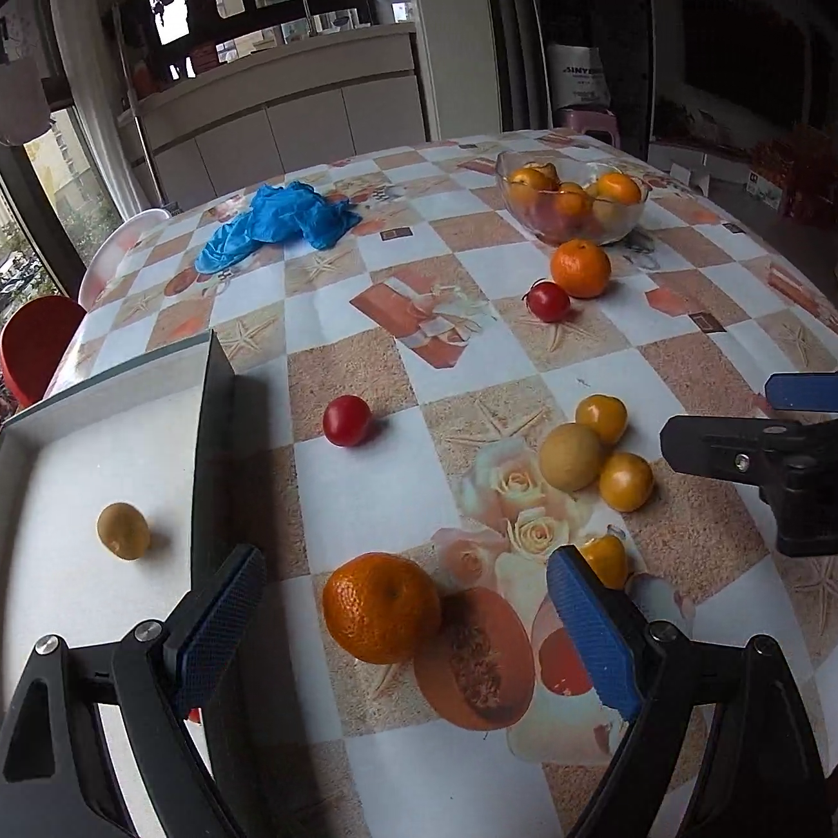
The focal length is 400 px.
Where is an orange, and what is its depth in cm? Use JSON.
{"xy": [381, 603], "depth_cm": 10.8}
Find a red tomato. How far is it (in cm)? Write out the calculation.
Pixel: (345, 417)
Edge pixels: (334, 443), (358, 396)
Apparent span = sqrt((358 - 334)**2 + (443 - 396)**2) = 53 px
Physical span ~ 2.3 cm
Distance from the camera = focal length * physical span / apparent span = 400 * 2.3 / 53 = 17.4 cm
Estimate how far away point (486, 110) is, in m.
1.076
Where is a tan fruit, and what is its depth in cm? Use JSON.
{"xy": [124, 530], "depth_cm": 13.9}
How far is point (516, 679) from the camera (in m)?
0.115
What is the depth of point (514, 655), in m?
0.119
